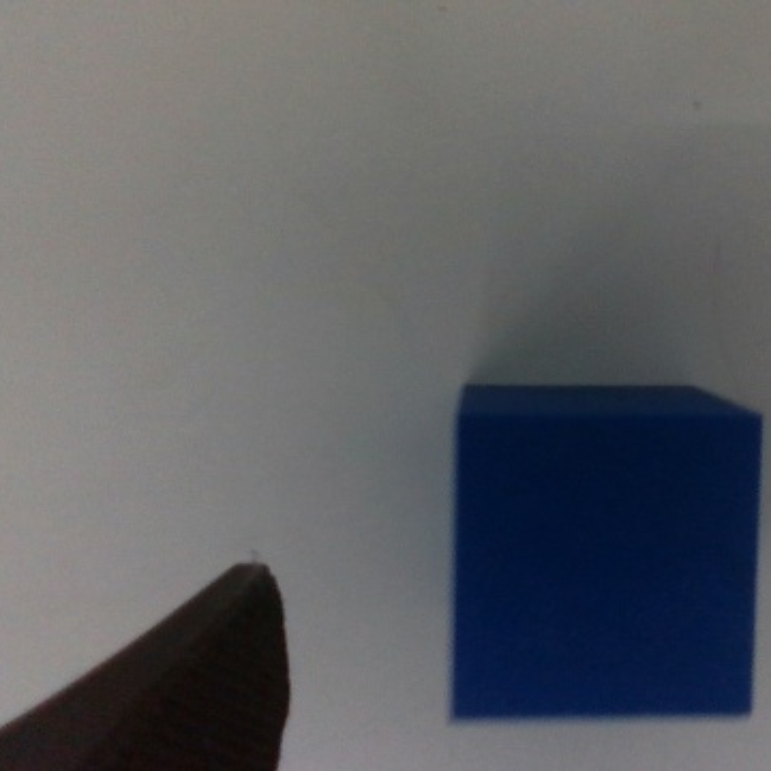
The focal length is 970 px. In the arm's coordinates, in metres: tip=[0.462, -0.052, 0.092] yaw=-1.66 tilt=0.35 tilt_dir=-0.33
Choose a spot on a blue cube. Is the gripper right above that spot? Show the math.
Blue cube: pixel (607, 549)
Spot straight below the gripper: (547, 595)
Error right in the picture ≈ 0.009 m
Error up in the picture ≈ 0.007 m
Picture right, in the arm's axes = (cos(yaw), sin(yaw)) = (cos(-1.66), sin(-1.66)) = (-0.089, -0.996)
Picture up, in the arm's axes = (-sin(yaw), cos(yaw)) = (0.996, -0.089)
Move = error right × picture right + error up × picture up = 0.009 × (-0.089, -0.996) + 0.007 × (0.996, -0.089) = (0.006, -0.010) m
New position = tip + move = (0.462, -0.052) + (0.006, -0.010) = (0.468, -0.062) m
Distance to move = √(0.006² + (-0.010)²) = 0.012 m
Lined up (within 0.02 m)? 0.012 < 0.02, so yes
